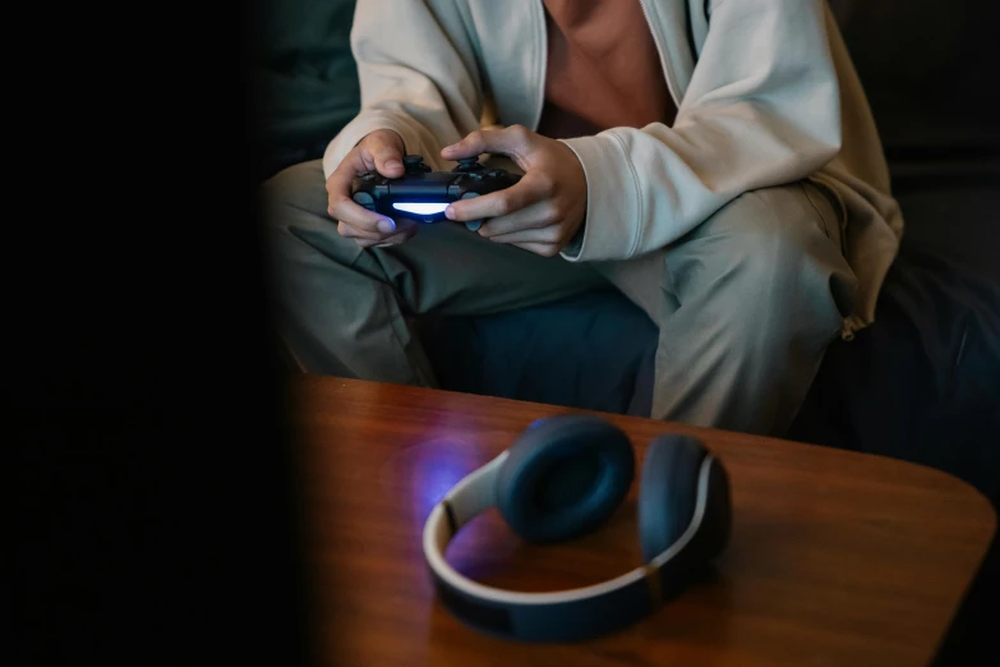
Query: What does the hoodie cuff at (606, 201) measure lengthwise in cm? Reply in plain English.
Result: Physically, the hoodie cuff at (606, 201) is about 11.4 centimetres in length.
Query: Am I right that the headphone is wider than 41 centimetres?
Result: No
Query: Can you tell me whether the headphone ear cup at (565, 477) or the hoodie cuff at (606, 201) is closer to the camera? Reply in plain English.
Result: In the comparison between the headphone ear cup at (565, 477) and the hoodie cuff at (606, 201), the closer to the camera is the headphone ear cup.
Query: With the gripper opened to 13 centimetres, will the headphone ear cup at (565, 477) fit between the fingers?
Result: Yes
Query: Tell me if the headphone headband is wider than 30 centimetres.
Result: No
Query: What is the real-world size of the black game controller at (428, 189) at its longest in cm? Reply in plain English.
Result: The physical length of the black game controller at (428, 189) comes to roughly 14.0 centimetres.
